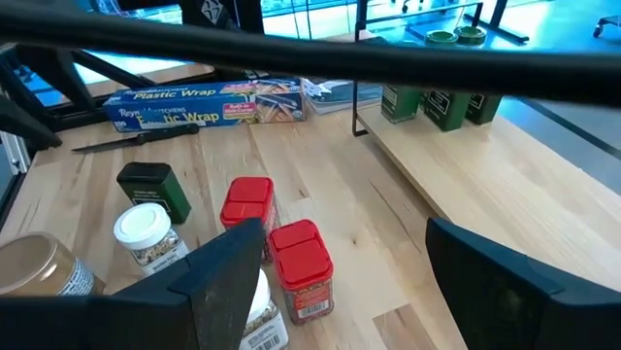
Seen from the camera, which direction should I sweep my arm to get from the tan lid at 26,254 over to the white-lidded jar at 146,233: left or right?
Right.

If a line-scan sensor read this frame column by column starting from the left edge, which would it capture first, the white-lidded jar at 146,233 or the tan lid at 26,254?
The tan lid.

